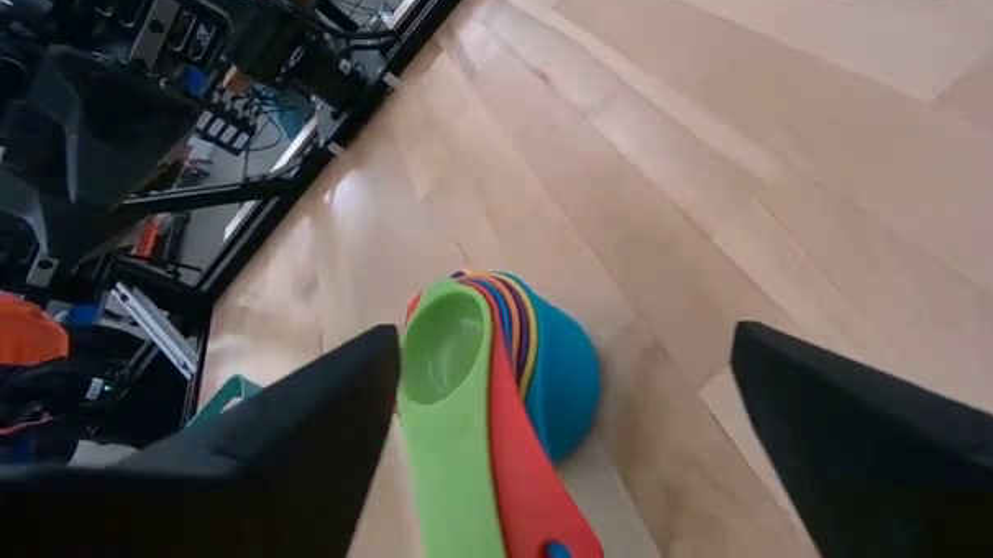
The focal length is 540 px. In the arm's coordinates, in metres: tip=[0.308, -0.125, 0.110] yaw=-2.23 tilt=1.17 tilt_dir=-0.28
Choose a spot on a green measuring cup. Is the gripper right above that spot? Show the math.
Green measuring cup: pixel (447, 342)
Where the gripper would land: (775, 477)
Gap right in the image ≈ -0.100 m
Gap up in the image ≈ 0.060 m
Image right, in the arm's axes = (cos(yaw), sin(yaw)) = (cos(-2.23), sin(-2.23)) = (-0.612, -0.790)
Image up, in the arm's axes = (-sin(yaw), cos(yaw)) = (0.790, -0.612)
Move = gap right × image right + gap up × image up = -0.100 × (-0.612, -0.790) + 0.060 × (0.790, -0.612) = (0.109, 0.042) m
Goal = tip + move = (0.308, -0.125) + (0.109, 0.042) = (0.417, -0.083) m
Distance to move = √(0.109² + 0.042²) = 0.117 m
Lined up (within 0.02 m)? 0.117 ≥ 0.02, so no
